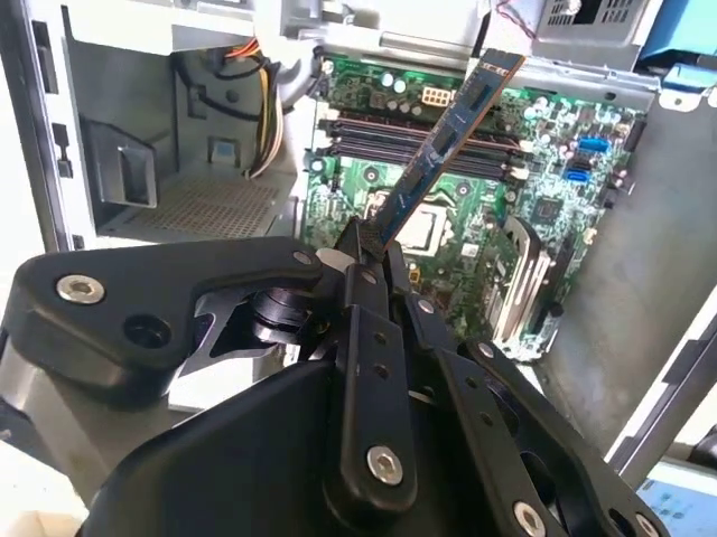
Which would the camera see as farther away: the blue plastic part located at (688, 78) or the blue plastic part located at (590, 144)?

blue plastic part located at (590, 144)

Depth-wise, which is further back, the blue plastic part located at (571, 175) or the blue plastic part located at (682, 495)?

blue plastic part located at (682, 495)

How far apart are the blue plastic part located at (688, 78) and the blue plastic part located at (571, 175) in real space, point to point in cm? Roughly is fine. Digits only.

16

